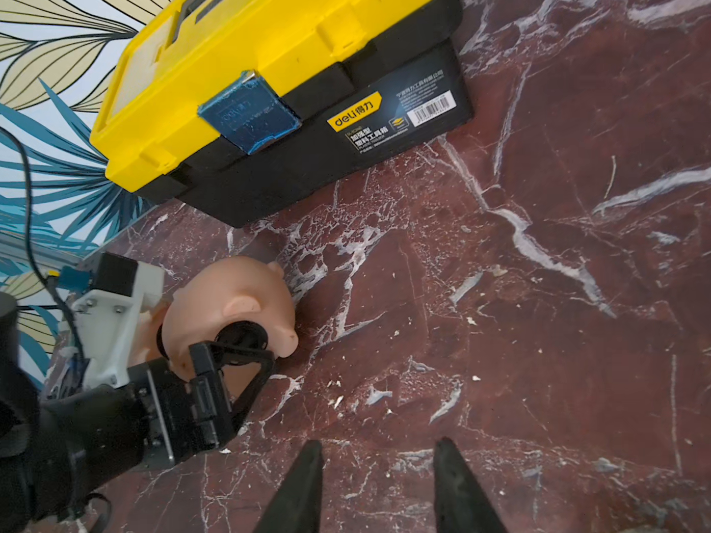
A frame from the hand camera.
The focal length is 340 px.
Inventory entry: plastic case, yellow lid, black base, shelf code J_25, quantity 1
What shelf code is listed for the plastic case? J_25
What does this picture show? A black robotic arm is at a pink pig-shaped object beside a yellow and black toolbox on a reddish-brown marbled surface.
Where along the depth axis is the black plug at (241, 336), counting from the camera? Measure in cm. 29.5 centimeters
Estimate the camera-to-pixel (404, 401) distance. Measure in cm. 27.7 centimeters
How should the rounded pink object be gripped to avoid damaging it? Gently, without squeezing hard
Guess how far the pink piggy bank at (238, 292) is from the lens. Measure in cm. 30.3 centimeters
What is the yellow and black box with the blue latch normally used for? It is used for storing and carrying tools.
